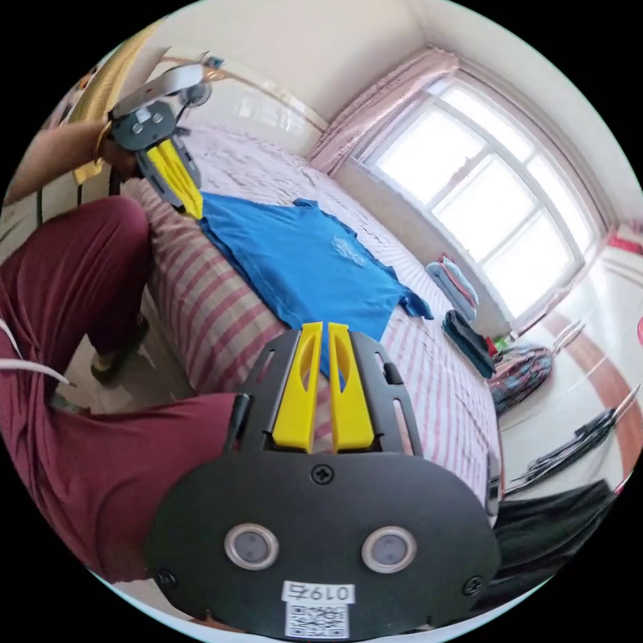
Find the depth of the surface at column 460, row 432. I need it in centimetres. 43.3 cm.
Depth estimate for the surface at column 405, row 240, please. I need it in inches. 96.0 in from the camera.
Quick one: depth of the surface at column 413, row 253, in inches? Approximately 96.2 in.
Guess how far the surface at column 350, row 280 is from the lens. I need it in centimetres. 60.5 cm.
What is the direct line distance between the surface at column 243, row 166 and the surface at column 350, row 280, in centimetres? Best guess: 92.1 cm.
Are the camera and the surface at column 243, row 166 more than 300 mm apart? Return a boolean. True
